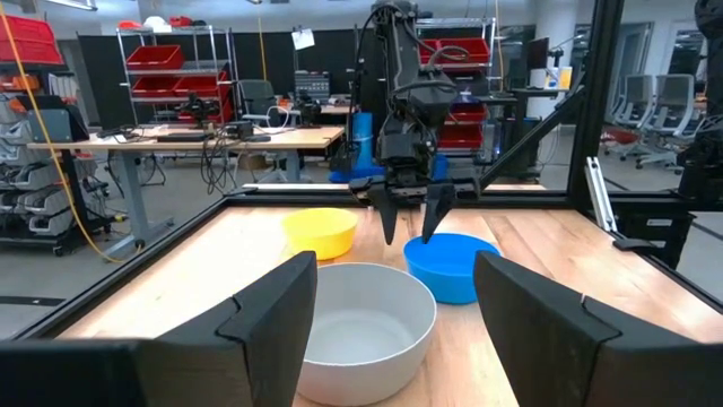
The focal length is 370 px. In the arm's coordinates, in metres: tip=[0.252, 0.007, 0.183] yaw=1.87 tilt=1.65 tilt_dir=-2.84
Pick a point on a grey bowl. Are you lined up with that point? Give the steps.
Grey bowl: pixel (362, 328)
Going straight down, the gripper lands: below the image
Error right in the image ≈ -0.015 m
Error up in the image ≈ 0.238 m
Image right, in the arm's axes = (cos(yaw), sin(yaw)) = (cos(1.87), sin(1.87)) = (-0.295, 0.956)
Image up, in the arm's axes = (-sin(yaw), cos(yaw)) = (-0.956, -0.295)
Move = error right × image right + error up × image up = -0.015 × (-0.295, 0.956) + 0.238 × (-0.956, -0.295) = (-0.223, -0.085) m
New position = tip + move = (0.252, 0.007) + (-0.223, -0.085) = (0.029, -0.078) m
Distance to move = √((-0.223)² + (-0.085)²) = 0.239 m
Lined up (within 0.02 m)? 0.239 ≥ 0.02, so no
